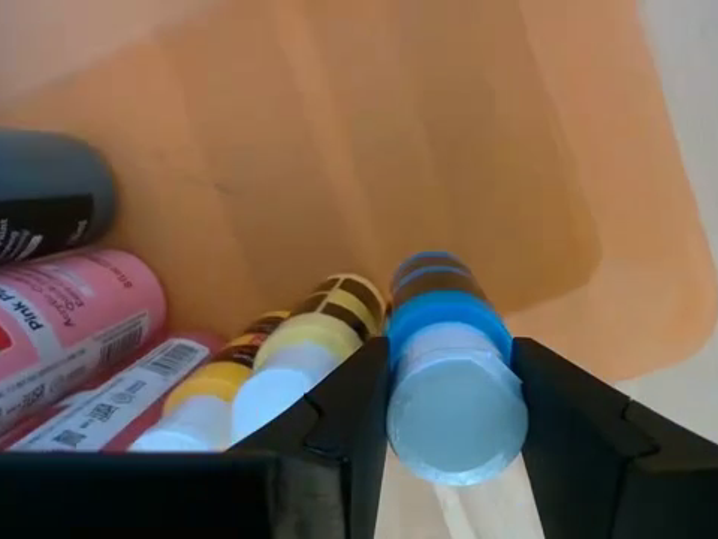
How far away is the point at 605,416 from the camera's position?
0.215 feet

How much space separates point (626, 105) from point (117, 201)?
0.721 ft

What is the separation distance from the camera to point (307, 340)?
0.138 metres

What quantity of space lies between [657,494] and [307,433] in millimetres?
42

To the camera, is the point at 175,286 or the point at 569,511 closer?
the point at 569,511

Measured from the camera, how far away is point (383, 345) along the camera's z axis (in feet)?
0.328

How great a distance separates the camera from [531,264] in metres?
0.204

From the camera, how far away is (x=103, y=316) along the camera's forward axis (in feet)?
0.606

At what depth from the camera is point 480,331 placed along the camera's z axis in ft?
0.346

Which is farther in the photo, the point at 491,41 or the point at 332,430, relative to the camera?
the point at 491,41

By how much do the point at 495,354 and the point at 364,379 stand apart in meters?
0.028

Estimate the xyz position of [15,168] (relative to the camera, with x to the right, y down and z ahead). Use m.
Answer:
(-0.114, -0.034, 0.172)

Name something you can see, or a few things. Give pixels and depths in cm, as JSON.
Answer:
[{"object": "yellow-banded bottle", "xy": [295, 337], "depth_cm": 14.0}, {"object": "small blue-capped paint bottle", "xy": [448, 382], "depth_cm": 8.8}, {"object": "flat translucent orange tray", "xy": [579, 180], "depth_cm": 19.4}]

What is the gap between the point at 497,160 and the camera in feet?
0.648

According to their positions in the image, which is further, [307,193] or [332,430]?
[307,193]

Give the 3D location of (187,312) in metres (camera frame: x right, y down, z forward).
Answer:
(-0.078, 0.020, 0.229)

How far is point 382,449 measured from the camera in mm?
90
